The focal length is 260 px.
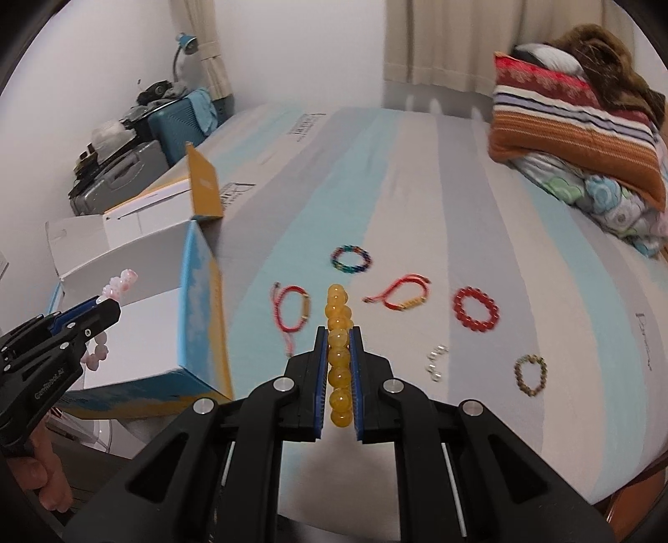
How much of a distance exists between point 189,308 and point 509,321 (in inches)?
16.56

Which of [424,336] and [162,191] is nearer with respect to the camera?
[424,336]

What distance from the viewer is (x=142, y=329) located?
331 millimetres

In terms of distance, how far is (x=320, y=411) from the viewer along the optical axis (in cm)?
6.7

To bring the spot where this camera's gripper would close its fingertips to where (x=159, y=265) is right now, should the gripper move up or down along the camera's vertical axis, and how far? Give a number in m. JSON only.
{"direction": "up", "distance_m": 0.047}

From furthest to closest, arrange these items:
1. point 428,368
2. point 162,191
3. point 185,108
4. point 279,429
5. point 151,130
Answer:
point 185,108 → point 151,130 → point 162,191 → point 428,368 → point 279,429

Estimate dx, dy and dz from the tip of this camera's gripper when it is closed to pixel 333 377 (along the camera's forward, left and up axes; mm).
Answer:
(-26, 5, -8)

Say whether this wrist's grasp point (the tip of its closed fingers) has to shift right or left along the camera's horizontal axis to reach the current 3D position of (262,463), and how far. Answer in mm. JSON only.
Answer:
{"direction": "left", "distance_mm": 19}

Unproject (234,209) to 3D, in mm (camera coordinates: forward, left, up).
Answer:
(556, 252, 149)

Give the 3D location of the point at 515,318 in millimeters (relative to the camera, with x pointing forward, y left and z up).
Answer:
(322, -264, -71)

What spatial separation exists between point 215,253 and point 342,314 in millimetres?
399

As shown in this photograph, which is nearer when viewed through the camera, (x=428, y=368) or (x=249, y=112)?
(x=428, y=368)

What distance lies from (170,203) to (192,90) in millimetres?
936

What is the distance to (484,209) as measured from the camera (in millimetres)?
519

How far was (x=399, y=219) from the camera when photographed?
493 mm

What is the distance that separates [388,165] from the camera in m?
0.664

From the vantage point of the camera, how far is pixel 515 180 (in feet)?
2.087

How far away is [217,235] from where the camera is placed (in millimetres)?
486

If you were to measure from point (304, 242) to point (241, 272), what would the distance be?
12.5 centimetres

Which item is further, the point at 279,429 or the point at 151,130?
the point at 151,130

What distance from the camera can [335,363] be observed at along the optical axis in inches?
4.12

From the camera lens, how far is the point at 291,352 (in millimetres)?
312

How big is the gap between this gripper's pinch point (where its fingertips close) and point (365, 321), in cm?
21.2

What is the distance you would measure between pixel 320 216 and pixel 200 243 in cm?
25.1

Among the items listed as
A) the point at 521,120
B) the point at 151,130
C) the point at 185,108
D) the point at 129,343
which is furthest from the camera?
the point at 185,108

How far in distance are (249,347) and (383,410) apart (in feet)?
0.957

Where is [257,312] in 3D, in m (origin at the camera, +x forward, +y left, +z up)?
(0.353, 0.121, -0.058)
